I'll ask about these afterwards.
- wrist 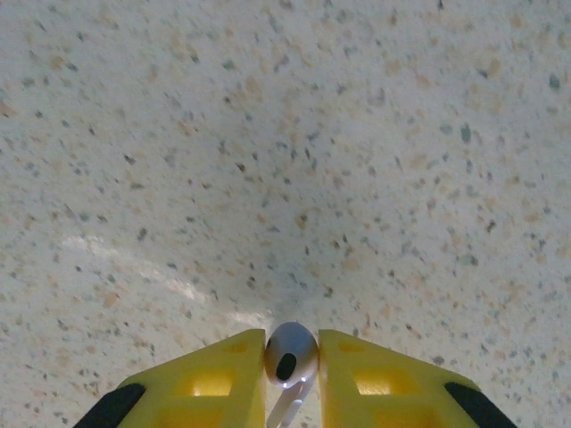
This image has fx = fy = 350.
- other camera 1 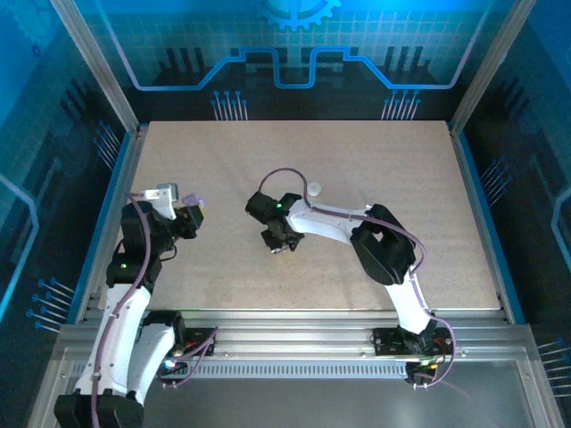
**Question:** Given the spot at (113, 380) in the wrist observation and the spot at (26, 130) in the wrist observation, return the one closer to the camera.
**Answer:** the spot at (26, 130) in the wrist observation

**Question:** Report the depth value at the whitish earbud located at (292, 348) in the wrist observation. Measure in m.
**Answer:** about 0.081 meters

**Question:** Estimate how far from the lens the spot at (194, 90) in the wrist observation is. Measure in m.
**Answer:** about 0.092 meters

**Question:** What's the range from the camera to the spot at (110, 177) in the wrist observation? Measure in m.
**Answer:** about 0.098 meters

